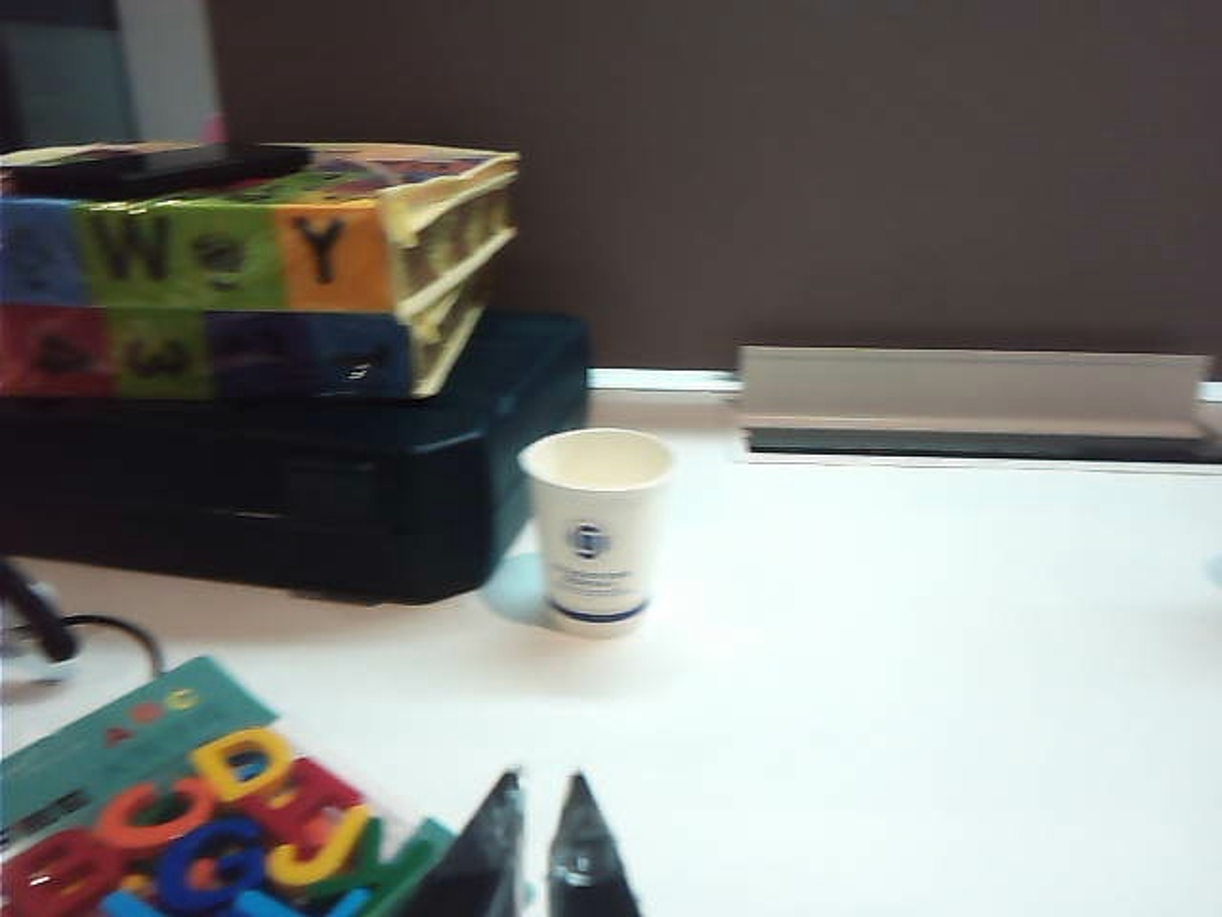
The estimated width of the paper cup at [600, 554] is 57 mm.
